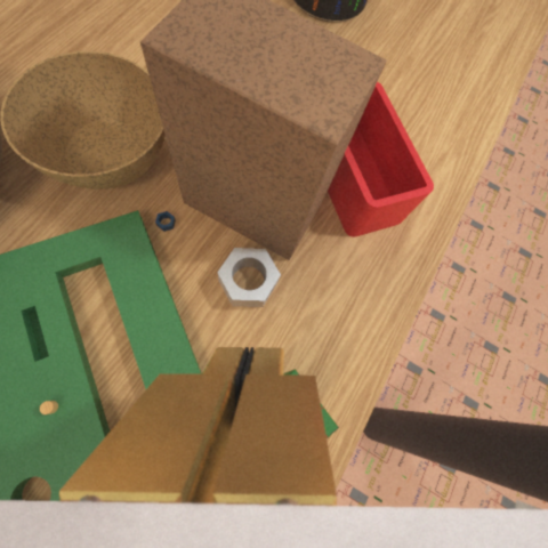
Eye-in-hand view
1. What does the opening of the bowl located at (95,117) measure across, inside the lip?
103 mm
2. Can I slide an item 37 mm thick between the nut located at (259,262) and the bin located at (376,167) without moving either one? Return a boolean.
true
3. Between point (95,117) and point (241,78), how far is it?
200 mm
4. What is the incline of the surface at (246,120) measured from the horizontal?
90°
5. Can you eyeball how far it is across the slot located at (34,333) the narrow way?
9 mm
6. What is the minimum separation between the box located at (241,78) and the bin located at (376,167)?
11 mm
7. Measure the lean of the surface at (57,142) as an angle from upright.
34°
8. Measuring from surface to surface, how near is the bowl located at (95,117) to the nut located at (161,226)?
29 mm
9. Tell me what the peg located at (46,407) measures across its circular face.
7 mm
